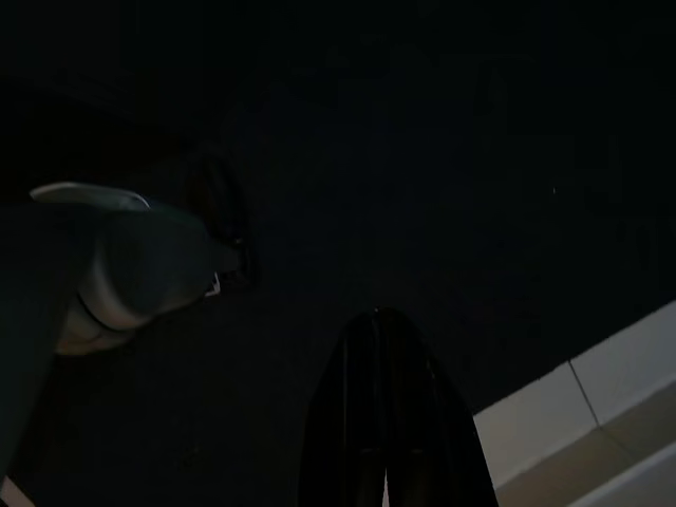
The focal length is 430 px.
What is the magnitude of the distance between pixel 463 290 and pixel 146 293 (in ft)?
1.732

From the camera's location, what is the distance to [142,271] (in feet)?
0.851

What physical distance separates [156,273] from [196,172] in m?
0.364

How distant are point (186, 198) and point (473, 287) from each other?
0.460 meters

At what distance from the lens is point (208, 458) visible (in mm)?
662

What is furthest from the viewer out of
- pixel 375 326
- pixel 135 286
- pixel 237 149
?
pixel 237 149

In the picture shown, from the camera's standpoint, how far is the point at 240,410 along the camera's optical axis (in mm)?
656

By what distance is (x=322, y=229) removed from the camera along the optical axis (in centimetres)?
63.7

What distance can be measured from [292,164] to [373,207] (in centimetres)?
13.6

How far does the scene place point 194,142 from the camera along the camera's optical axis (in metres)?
0.599

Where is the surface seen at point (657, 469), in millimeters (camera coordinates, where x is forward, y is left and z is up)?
(619, -466, -324)

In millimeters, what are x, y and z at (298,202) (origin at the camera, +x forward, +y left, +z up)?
(628, 56, 65)

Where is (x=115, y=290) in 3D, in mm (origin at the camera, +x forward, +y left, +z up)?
(244, 127, -25)

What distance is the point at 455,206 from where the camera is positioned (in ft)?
2.180

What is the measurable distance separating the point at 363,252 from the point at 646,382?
53.1cm

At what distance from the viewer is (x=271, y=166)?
617 mm

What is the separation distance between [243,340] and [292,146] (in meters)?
0.296

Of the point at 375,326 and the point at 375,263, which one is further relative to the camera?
the point at 375,263

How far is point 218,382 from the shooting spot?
644mm

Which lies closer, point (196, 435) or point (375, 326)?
point (375, 326)

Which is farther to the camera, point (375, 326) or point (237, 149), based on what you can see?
point (237, 149)

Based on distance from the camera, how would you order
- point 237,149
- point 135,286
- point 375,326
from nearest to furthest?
point 375,326 < point 135,286 < point 237,149

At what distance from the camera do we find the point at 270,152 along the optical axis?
0.615m
